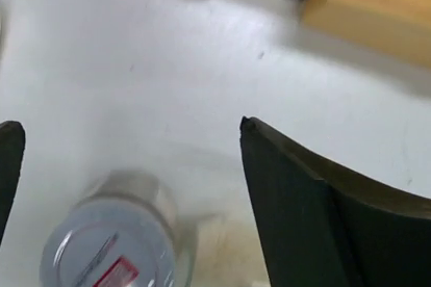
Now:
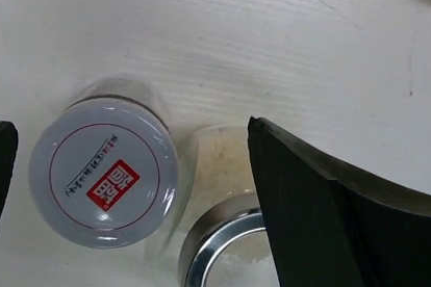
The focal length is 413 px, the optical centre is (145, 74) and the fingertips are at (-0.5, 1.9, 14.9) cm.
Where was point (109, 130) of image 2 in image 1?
[112, 228]
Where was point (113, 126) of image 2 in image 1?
[114, 227]
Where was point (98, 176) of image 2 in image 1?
[102, 271]
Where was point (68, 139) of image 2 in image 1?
[75, 236]
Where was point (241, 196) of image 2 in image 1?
out of view
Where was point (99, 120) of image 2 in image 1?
[103, 218]
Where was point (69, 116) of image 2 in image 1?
[77, 215]
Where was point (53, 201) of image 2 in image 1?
out of view
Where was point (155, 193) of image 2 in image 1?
out of view
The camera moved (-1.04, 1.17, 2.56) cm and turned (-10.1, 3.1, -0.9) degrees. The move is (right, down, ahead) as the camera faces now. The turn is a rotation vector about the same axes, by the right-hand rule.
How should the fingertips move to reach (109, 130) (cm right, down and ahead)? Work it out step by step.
Match in image 1: (112, 228)
Lens distortion: small
Without the rotation = (112, 228) rotated by (10.1, -3.1, 0.9) degrees = (90, 149)
Disparity in x = 90 - 109 = -19 px
Pixels from centre = 90 - 145 = -55 px
Depth = (focal length * move right - pixels from centre * move ahead) / disparity = (413 * (-1.04) - (-55) * 2.56) / (-19) = (-429.52 - (-140.8)) / (-19) = -288.72 / (-19) = 15.2 cm
Right of the camera = (x - centre x) * depth / focal length = (109 - 145) * 15.2 / 413 = -1.3 cm
Down from the camera = (y - centre y) * depth / focal length = (130 - 74) * 15.2 / 413 = 2.1 cm
From the fingertips = (right, down, depth) - fingertips = (-1.3, 2.1, 15.2) - (-0.5, 1.9, 14.9) = (-0.8, 0.2, 0.3) cm
Between the fingers? yes
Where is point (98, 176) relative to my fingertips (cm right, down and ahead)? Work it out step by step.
Match in image 1: (102, 271)
Lens distortion: small
Without the rotation = (102, 271) rotated by (10.1, -3.1, 0.9) degrees = (80, 188)
Disparity in x = 80 - 98 = -18 px
Pixels from centre = 80 - 145 = -65 px
Depth = (focal length * move right - pixels from centre * move ahead) / disparity = (413 * (-1.04) - (-65) * 2.56) / (-18) = (-429.52 - (-166.4)) / (-18) = -263.12 / (-18) = 14.6 cm
Right of the camera = (x - centre x) * depth / focal length = (98 - 145) * 14.6 / 413 = -1.7 cm
Down from the camera = (y - centre y) * depth / focal length = (176 - 74) * 14.6 / 413 = 3.6 cm
From the fingertips = (right, down, depth) - fingertips = (-1.7, 3.6, 14.6) - (-0.5, 1.9, 14.9) = (-1.2, 1.7, -0.3) cm
Between the fingers? yes
